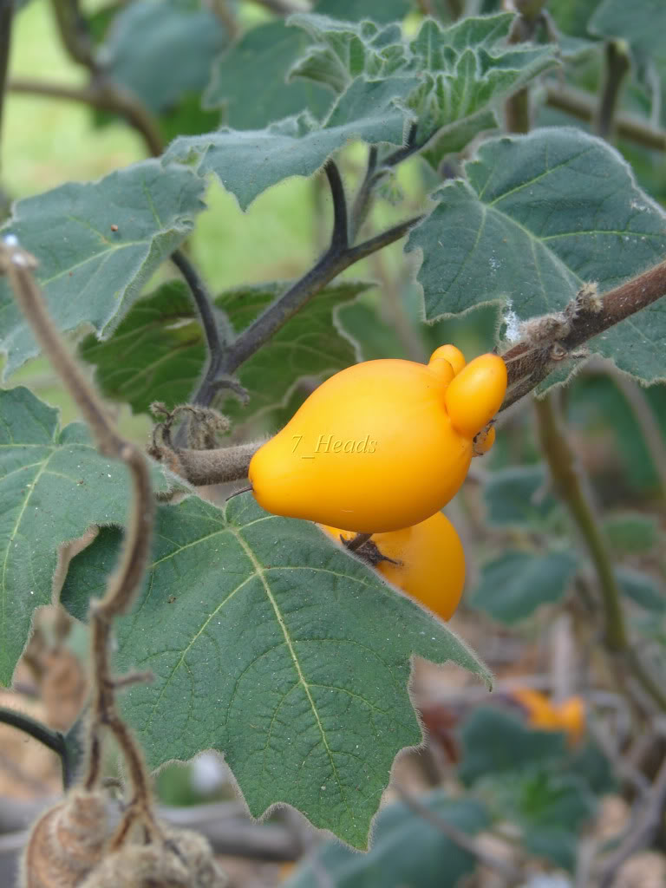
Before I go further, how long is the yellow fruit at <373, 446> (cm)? My estimate is 6.0 centimetres.
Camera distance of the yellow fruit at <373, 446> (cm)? The yellow fruit at <373, 446> sits about 31.5 centimetres away.
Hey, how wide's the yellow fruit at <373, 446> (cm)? roughly 3.7 centimetres
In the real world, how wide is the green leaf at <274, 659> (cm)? Something like 8.5 centimetres.
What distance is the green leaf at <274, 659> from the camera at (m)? I'd say 0.345 metres.
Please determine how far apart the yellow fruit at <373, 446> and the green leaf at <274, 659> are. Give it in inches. Just about 2.5 inches.
